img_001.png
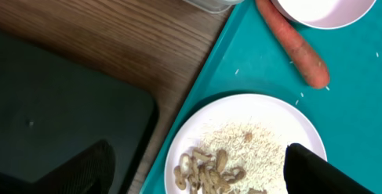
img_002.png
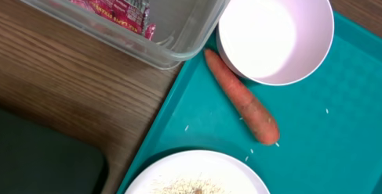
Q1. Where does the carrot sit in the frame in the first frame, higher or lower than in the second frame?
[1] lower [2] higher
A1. 2

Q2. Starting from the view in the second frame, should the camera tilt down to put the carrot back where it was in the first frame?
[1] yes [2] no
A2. 1

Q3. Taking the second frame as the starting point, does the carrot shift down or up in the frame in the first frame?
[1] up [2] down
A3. 1

